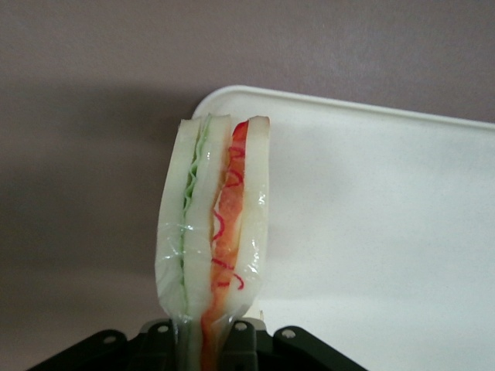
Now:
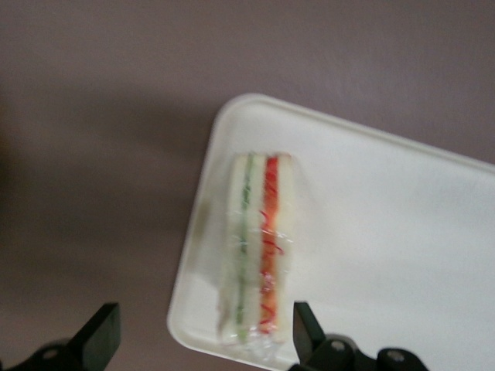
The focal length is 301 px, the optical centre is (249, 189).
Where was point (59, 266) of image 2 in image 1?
[46, 308]
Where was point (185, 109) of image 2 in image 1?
[155, 114]
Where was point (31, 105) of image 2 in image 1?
out of view
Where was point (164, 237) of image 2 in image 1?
hidden
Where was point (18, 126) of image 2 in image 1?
out of view
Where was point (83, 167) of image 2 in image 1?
[50, 197]
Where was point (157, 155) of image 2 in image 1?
[132, 172]
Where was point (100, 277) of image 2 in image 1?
[93, 314]
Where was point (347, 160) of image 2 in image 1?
[354, 147]
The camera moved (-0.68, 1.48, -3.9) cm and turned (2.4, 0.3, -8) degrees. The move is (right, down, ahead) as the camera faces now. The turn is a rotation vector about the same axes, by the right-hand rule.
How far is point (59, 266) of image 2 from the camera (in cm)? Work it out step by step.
In image 1: (46, 308)
Lens distortion: small
Corrected for the turn = (46, 308) rotated by (-2.4, -0.3, 8) degrees = (25, 293)
Disparity in x = 25 - 59 = -34 px
Pixels from centre = 25 - 249 = -224 px
Depth = (focal length · move right - pixels from centre · move ahead) / disparity = (301 · (-0.68) - (-224) · (-3.9)) / (-34) = (-204.68 - 873.6) / (-34) = -1078.28 / (-34) = 31.7 cm
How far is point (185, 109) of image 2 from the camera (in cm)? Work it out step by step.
In image 1: (155, 114)
Lens distortion: small
Corrected for the turn = (155, 114) rotated by (-2.4, -0.3, 8) degrees = (165, 115)
Disparity in x = 165 - 185 = -20 px
Pixels from centre = 165 - 249 = -84 px
Depth = (focal length · move right - pixels from centre · move ahead) / disparity = (301 · (-0.68) - (-84) · (-3.9)) / (-20) = (-204.68 - 327.6) / (-20) = -532.28 / (-20) = 26.6 cm
